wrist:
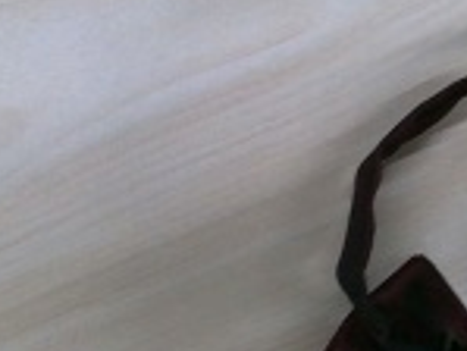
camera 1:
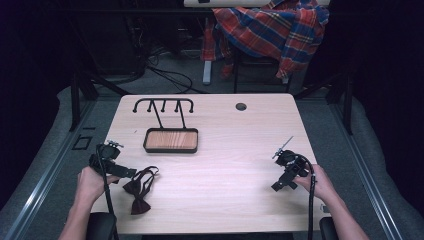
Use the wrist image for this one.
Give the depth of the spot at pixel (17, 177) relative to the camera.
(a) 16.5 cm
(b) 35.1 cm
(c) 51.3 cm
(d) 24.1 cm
a
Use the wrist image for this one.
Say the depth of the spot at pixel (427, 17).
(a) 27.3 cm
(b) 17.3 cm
b
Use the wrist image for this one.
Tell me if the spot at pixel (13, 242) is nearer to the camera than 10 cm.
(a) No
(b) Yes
a
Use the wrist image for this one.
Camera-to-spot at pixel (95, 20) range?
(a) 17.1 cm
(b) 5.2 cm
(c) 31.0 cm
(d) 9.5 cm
a
